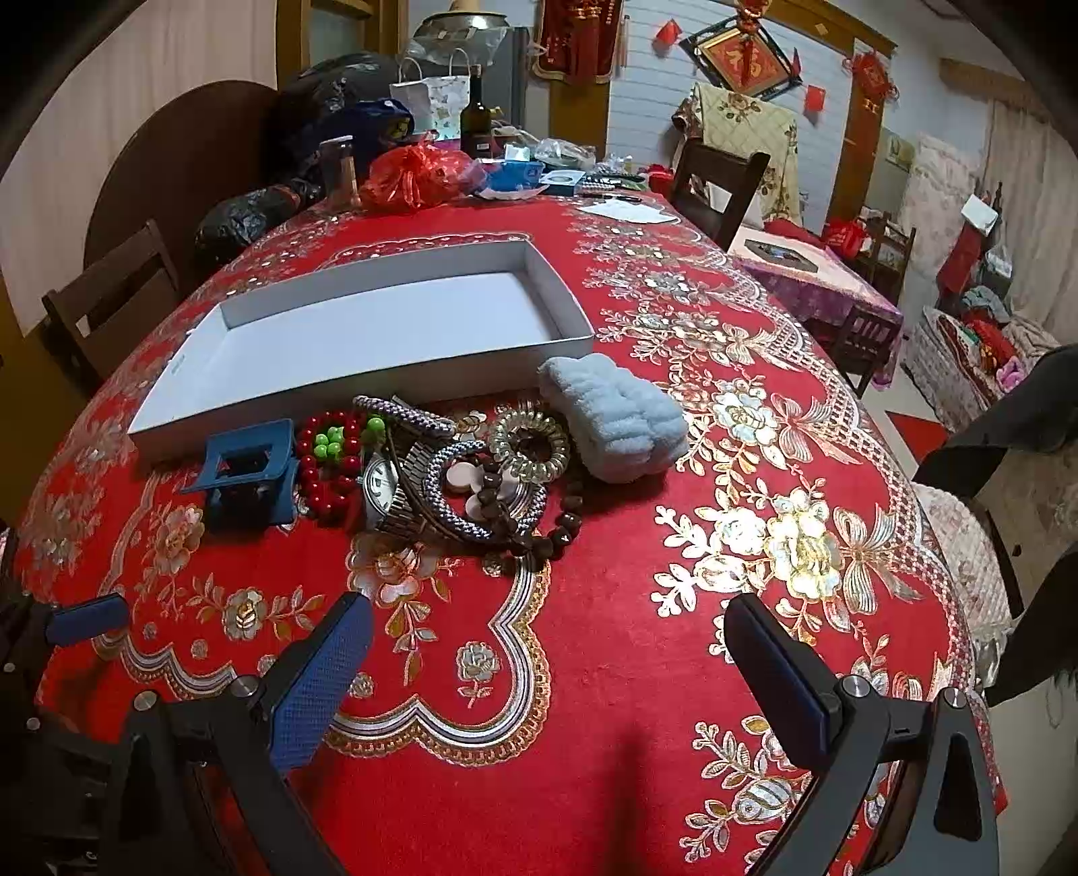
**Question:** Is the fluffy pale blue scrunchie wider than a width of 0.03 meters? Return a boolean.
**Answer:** True

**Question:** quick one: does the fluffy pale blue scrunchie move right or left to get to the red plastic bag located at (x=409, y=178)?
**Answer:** left

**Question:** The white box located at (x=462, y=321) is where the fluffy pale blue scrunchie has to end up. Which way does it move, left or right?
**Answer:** left

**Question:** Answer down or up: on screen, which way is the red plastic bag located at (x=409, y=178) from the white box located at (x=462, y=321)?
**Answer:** up

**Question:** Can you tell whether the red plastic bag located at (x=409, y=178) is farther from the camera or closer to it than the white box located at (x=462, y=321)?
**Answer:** farther

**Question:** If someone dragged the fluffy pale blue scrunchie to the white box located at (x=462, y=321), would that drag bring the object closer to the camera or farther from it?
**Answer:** farther

